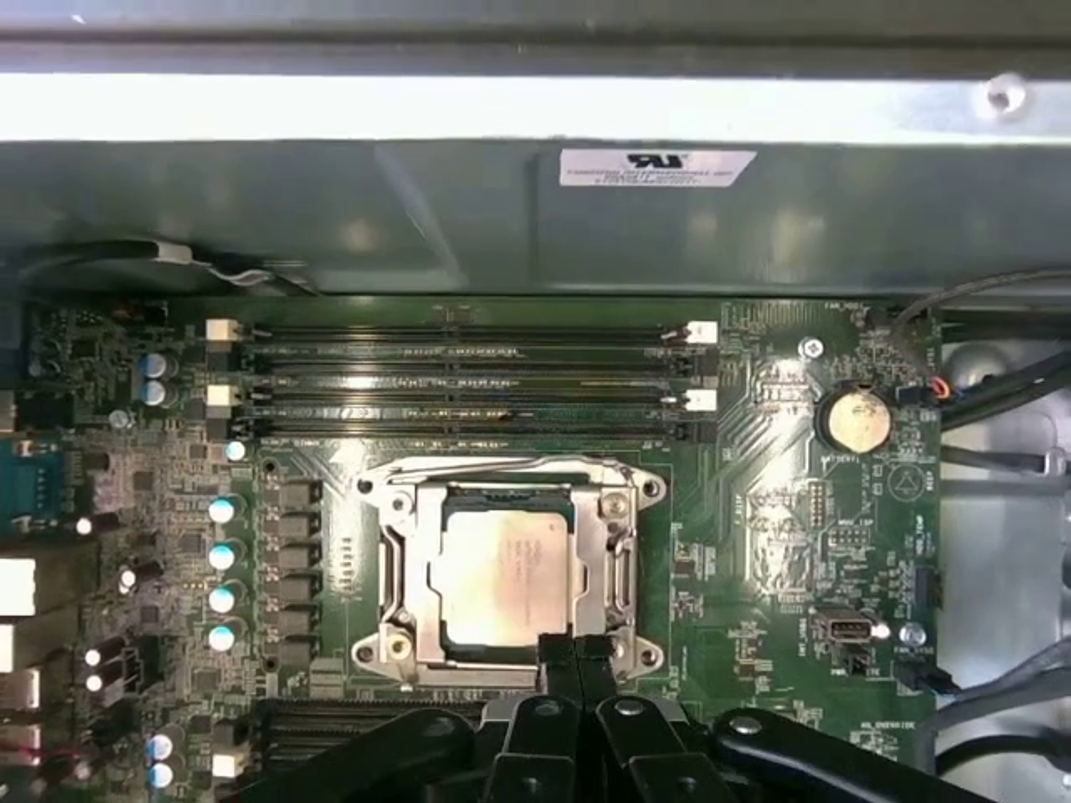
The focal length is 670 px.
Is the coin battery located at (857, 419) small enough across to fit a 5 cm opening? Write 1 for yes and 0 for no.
1
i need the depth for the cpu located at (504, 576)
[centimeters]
I'd estimate 21 cm.
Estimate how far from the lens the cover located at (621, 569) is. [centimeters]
Maybe 21 cm.
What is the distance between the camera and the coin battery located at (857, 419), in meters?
Roughly 0.21 m from the viewpoint.
